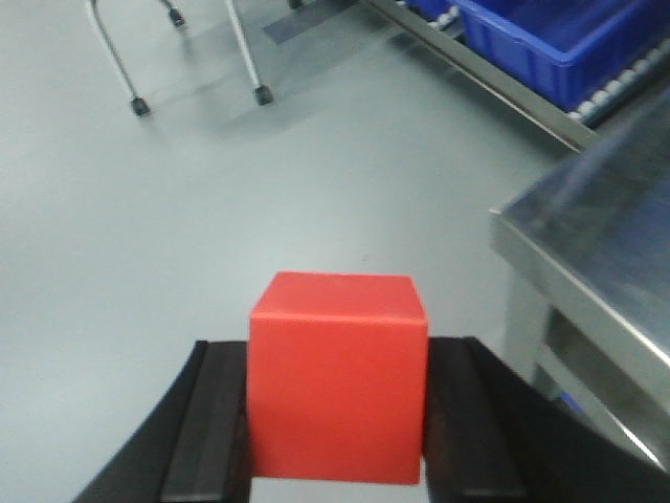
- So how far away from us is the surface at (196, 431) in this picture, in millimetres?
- 89 millimetres
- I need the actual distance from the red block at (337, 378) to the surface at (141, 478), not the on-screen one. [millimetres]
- 42 millimetres
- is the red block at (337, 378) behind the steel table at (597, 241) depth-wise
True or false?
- false
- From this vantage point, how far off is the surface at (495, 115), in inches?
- 54.1 inches
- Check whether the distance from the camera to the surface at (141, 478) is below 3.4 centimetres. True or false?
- false
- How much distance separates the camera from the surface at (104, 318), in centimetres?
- 129.5 centimetres
